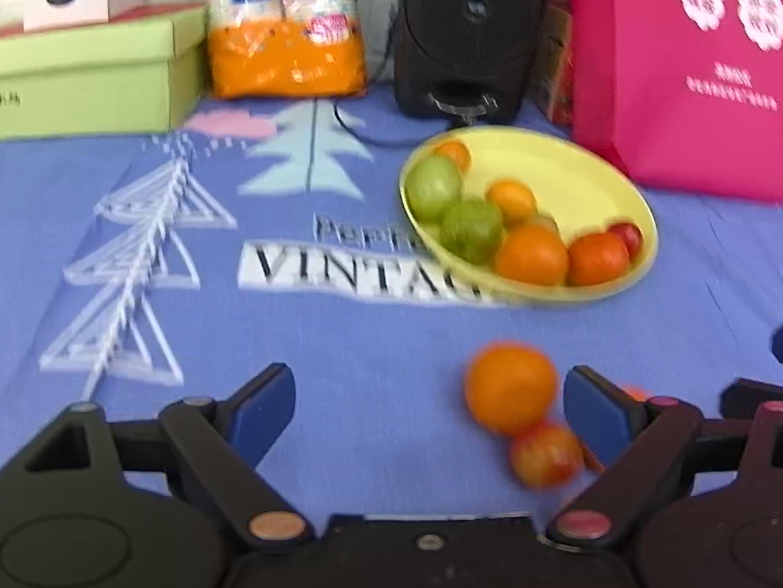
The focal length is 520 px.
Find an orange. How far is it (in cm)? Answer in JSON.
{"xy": [512, 379], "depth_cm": 21.9}
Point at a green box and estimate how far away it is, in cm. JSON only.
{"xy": [134, 73], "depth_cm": 35.4}
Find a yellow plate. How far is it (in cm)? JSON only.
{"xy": [577, 190], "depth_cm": 41.0}
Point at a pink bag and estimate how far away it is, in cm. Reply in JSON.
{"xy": [698, 9], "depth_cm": 39.5}
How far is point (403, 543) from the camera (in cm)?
5.6
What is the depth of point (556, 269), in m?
0.297
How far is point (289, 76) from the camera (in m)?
0.444
